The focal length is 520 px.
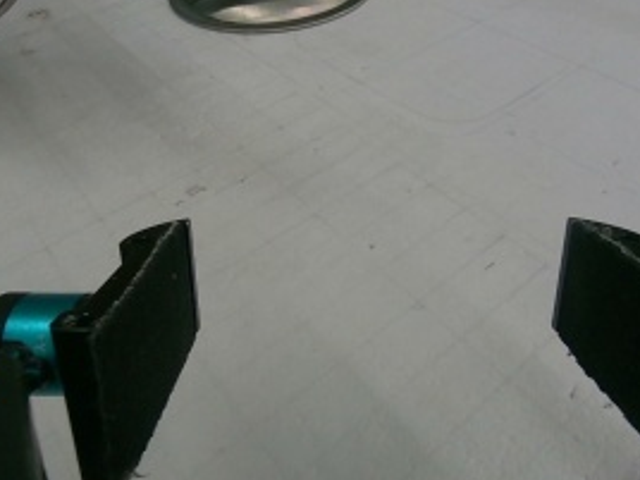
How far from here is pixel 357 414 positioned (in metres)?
0.16

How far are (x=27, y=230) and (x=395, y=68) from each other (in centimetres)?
20.3

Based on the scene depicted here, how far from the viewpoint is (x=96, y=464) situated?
68 millimetres

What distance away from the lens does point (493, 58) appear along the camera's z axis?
11.49 inches

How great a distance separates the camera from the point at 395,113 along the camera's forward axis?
26.1cm

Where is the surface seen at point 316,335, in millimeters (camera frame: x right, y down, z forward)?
(-1, 33, 179)

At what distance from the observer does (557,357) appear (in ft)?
0.55

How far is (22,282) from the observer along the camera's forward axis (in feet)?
0.66

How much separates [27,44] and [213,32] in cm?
12.3

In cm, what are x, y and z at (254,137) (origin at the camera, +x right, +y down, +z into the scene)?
(-3.2, -5.1, 25.5)

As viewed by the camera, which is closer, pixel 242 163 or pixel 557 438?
pixel 557 438

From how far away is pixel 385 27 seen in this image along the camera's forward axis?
1.060 ft

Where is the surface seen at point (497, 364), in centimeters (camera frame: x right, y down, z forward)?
(5.7, 4.0, 16.8)

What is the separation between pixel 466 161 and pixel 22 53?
28.5 centimetres

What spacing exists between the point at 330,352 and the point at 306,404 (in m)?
0.02

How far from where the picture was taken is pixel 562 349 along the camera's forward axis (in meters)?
0.17

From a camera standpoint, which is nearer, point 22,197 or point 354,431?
point 354,431

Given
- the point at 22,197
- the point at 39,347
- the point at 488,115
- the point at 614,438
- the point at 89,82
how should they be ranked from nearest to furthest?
the point at 39,347
the point at 614,438
the point at 22,197
the point at 488,115
the point at 89,82

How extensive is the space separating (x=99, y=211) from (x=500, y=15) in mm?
267

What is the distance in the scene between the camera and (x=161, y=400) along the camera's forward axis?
8.5 cm

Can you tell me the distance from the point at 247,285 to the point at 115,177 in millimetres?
94

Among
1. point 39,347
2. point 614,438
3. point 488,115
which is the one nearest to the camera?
point 39,347

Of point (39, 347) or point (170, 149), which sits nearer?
point (39, 347)
